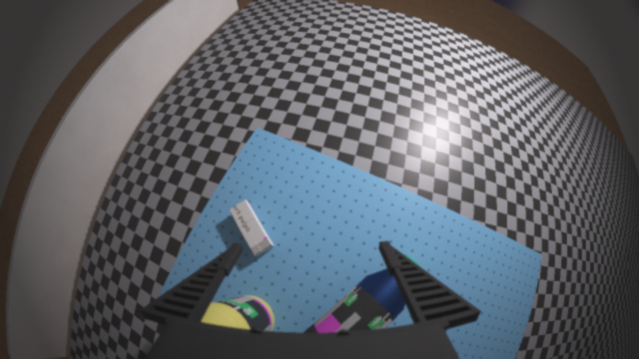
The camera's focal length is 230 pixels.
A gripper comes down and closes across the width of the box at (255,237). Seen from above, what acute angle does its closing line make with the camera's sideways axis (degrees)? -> 33 degrees
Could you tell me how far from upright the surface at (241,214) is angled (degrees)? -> 90 degrees
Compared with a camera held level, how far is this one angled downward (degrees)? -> 67 degrees
